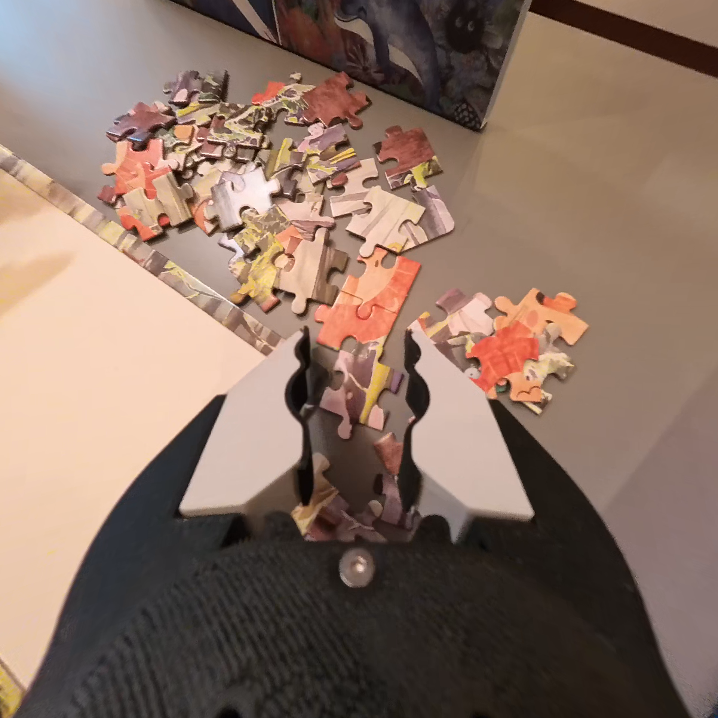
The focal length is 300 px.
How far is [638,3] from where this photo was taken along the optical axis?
0.186 metres

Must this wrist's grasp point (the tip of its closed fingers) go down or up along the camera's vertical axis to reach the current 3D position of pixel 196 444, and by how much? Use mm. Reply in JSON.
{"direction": "down", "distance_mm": 36}

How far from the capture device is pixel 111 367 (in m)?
0.169

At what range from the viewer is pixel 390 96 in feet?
0.625

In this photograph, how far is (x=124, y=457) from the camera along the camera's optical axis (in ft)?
0.514

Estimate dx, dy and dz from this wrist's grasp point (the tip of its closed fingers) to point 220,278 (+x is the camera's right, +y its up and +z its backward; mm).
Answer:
(-81, 33, -22)

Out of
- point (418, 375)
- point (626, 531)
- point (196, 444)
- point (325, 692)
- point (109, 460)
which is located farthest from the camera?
point (109, 460)

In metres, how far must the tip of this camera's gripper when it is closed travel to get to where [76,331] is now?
0.167

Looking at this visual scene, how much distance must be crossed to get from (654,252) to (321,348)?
0.176m

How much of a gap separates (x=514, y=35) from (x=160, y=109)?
21.6cm

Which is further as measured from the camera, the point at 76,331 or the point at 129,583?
the point at 76,331

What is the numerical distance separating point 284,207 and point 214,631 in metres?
0.187

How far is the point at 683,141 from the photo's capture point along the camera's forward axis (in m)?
0.163

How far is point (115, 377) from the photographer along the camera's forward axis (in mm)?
167

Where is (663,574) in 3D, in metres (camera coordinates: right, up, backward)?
(0.124, -0.088, -0.123)

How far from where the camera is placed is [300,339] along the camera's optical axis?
0.402ft

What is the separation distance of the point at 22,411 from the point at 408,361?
215mm

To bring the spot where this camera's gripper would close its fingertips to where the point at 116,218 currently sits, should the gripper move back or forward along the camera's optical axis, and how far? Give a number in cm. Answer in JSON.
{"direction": "forward", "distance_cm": 3.9}

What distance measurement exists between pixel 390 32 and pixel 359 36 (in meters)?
0.022

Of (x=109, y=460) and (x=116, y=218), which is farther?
(x=116, y=218)

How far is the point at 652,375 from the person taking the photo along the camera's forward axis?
140 millimetres

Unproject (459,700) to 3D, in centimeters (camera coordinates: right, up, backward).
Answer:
(1.2, -4.3, -3.8)

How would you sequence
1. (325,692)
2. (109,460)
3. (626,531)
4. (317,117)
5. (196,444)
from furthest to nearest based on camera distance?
1. (317,117)
2. (109,460)
3. (626,531)
4. (196,444)
5. (325,692)

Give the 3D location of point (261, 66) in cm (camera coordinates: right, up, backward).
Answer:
(-6.7, 20.1, -20.7)

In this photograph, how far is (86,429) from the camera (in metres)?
0.162

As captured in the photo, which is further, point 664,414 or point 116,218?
point 116,218

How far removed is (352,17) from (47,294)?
24.0cm
